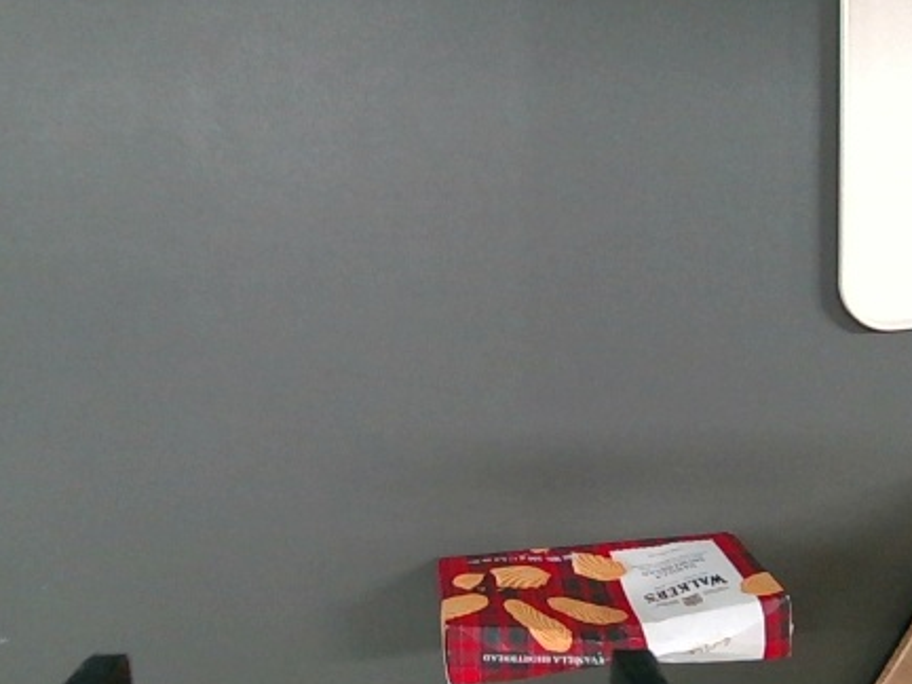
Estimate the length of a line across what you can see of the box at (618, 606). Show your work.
Real size ≈ 20.8 cm
Edges: (442, 621), (783, 592)
Size in the image = √((783 − 442)² + (621 − 592)²) = 342 px
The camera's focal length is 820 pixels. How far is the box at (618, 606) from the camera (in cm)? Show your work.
Distance from the camera = focal length × real size ÷ size in the image = 820 × 20.8 ÷ 342 = 49.9 cm
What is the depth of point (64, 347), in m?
0.560
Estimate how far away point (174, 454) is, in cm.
57.5
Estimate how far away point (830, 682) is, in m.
0.607
